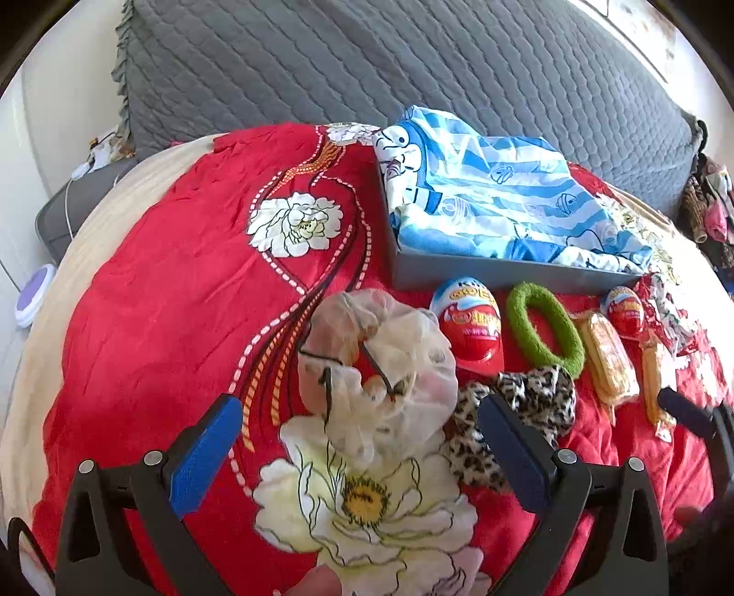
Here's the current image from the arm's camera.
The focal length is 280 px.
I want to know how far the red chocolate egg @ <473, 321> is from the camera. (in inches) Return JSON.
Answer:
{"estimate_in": 6.3}
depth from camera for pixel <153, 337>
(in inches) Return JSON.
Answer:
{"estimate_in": 6.3}
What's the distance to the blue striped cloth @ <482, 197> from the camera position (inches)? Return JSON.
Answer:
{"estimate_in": 12.2}
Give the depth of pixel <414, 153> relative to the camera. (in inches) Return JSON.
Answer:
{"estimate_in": 10.1}
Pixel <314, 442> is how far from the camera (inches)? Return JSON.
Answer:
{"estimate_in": 5.7}
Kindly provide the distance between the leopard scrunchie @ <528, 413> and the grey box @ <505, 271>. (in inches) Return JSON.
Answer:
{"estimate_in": 4.3}
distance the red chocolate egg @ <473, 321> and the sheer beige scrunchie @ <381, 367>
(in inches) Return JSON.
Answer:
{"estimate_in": 2.6}
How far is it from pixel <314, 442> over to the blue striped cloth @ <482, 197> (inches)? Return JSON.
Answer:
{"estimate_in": 12.8}
